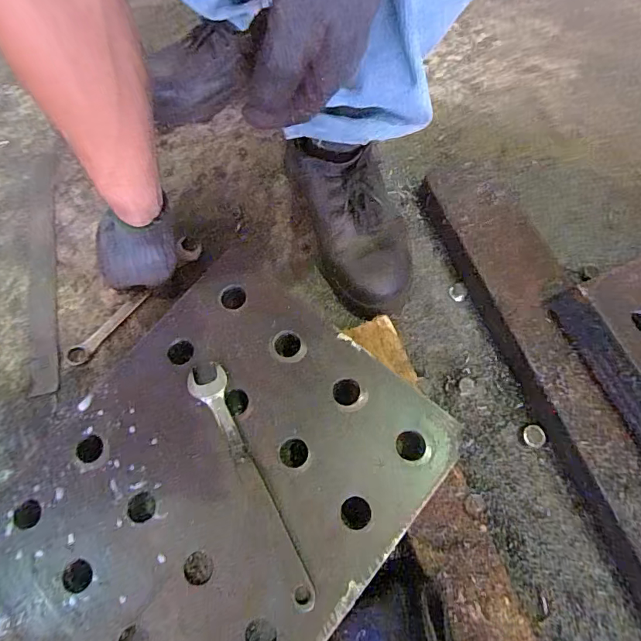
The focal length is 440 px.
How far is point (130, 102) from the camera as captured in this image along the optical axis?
317 millimetres

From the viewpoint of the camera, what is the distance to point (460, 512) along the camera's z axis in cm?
42.2

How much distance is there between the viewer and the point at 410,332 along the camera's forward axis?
1.766ft

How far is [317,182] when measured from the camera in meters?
0.491

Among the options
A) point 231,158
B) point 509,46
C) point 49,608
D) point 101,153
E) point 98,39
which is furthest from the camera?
point 509,46

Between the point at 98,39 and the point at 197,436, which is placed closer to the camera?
the point at 98,39

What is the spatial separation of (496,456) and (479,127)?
458mm

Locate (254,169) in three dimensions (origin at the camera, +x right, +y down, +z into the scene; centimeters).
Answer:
(-9.0, -20.6, 60.3)

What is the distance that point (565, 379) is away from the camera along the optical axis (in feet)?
1.543

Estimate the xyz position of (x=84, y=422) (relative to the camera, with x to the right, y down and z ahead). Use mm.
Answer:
(-227, 98, 425)

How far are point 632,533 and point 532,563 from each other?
0.324 feet

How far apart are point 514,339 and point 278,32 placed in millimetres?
382

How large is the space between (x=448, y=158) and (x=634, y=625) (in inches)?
22.81

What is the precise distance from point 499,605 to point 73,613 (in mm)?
370

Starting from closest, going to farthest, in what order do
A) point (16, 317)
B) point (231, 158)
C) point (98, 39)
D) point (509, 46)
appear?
point (98, 39)
point (16, 317)
point (231, 158)
point (509, 46)

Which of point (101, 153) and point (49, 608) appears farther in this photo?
point (49, 608)

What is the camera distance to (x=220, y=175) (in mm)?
600

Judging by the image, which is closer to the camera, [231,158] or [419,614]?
[419,614]

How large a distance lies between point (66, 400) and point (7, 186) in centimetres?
30.6

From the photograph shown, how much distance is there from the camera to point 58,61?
26.8 centimetres

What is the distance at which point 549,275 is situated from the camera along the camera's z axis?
515 millimetres

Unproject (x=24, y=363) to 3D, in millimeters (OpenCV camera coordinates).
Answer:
(-338, 49, 506)

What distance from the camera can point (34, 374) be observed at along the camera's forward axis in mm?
500
